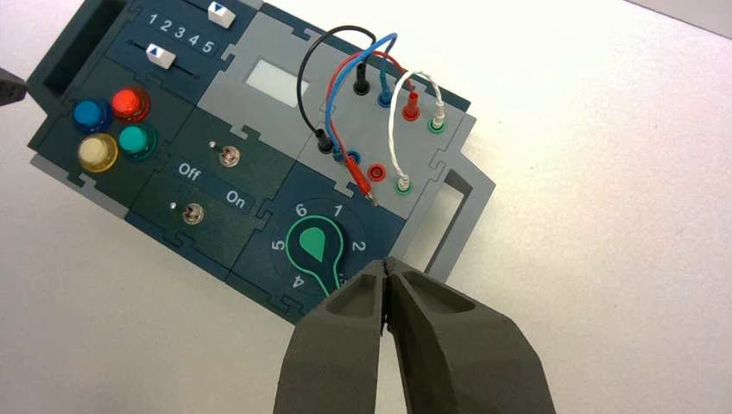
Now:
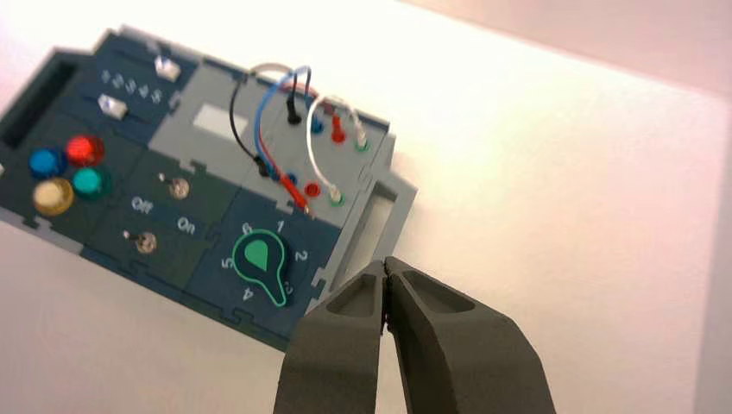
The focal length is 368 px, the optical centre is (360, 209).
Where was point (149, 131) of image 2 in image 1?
[199, 88]
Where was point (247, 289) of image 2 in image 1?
[298, 276]
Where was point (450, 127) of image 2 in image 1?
[530, 106]
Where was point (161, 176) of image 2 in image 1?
[212, 143]
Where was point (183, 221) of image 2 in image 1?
[232, 194]
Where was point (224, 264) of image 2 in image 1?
[275, 246]
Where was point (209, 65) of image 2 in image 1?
[267, 13]
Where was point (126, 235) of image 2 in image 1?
[173, 205]
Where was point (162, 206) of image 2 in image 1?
[211, 175]
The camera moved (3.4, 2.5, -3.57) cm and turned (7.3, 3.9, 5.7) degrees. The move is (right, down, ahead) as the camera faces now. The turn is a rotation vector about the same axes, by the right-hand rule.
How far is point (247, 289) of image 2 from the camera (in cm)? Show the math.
Same point in image 1: (298, 276)
Lens distortion: small
With the camera's turn undone = (298, 276) rotated by (-7.3, -3.9, -5.7) degrees = (279, 335)
Parallax in y = 335 - 289 = 46 px
Pixels from centre = 335 - 209 = 126 px
Depth = (focal length * move down - pixels from centre * move ahead) / parallax = (368 * 2.5 - 126 * (-3.57)) / 46 = (920 - (-449.82)) / 46 = 1369.82 / 46 = 29.8 cm
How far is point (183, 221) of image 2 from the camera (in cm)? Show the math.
Same point in image 1: (232, 194)
Lens distortion: small
With the camera's turn undone = (232, 194) rotated by (-7.3, -3.9, -5.7) degrees = (204, 256)
Parallax in y = 256 - 221 = 35 px
Pixels from centre = 256 - 209 = 47 px
Depth = (focal length * move down - pixels from centre * move ahead) / parallax = (368 * 2.5 - 47 * (-3.57)) / 35 = (920 - (-167.79)) / 35 = 1087.79 / 35 = 31.1 cm
